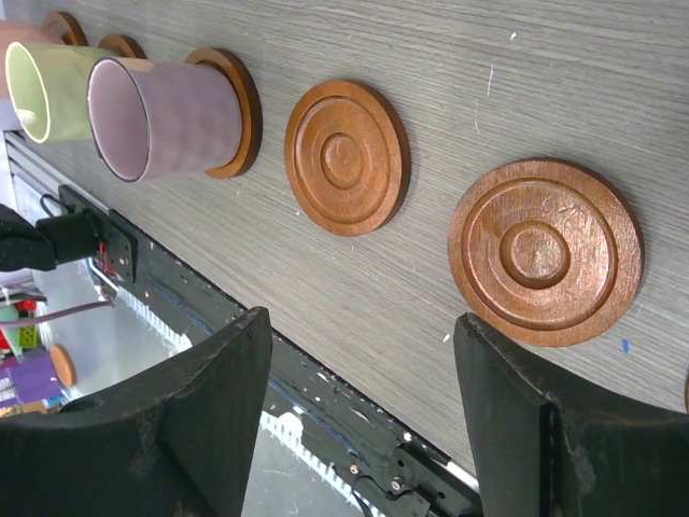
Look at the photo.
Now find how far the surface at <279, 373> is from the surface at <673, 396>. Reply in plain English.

34.3 centimeters

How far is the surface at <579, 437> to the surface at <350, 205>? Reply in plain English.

About 28.8 centimeters.

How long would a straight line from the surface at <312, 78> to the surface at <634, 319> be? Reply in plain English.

Best guess: 26.3 centimeters.

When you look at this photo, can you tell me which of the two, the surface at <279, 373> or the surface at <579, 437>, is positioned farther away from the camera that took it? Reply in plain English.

The surface at <279, 373> is deeper.

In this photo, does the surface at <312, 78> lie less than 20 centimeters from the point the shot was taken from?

no

